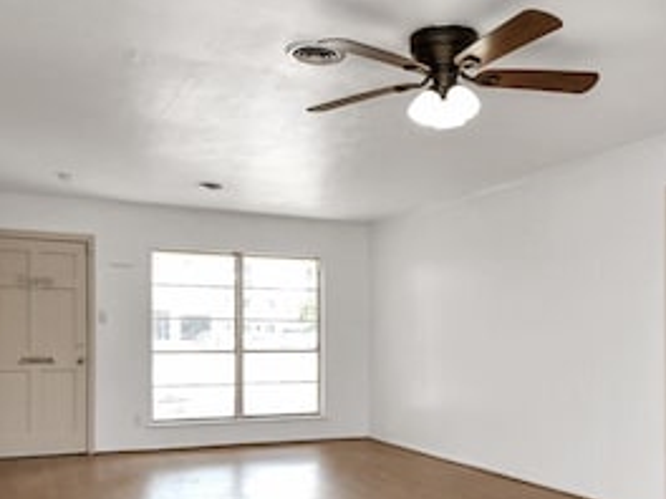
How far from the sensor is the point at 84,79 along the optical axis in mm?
3972

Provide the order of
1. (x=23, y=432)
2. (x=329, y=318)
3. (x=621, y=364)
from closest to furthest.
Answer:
(x=621, y=364), (x=23, y=432), (x=329, y=318)

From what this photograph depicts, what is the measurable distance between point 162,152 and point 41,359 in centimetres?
283

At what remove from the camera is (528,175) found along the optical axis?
19.8 ft

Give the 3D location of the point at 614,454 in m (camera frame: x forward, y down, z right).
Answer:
(5.01, 1.42, 1.94)

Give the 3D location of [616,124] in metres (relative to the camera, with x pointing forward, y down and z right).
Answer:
(4.65, -0.74, 1.73)

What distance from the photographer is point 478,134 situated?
490 cm

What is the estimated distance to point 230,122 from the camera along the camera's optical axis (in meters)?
4.64

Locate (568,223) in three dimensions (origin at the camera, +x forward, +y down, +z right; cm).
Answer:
(562, -18, 176)

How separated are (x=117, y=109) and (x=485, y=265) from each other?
3.42m

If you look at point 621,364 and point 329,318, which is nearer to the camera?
point 621,364

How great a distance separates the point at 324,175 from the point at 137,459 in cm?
315

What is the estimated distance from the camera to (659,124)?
15.2ft

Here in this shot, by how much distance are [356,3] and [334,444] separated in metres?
5.64

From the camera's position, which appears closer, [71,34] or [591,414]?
[71,34]

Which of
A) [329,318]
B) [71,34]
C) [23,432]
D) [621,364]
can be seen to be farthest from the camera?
[329,318]

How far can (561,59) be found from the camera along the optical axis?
360 cm

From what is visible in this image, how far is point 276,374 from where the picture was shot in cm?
806

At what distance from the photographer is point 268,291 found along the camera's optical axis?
26.6 feet

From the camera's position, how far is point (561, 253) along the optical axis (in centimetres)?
567

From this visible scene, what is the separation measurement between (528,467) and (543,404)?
1.78 feet

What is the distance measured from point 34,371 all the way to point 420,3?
18.1 feet
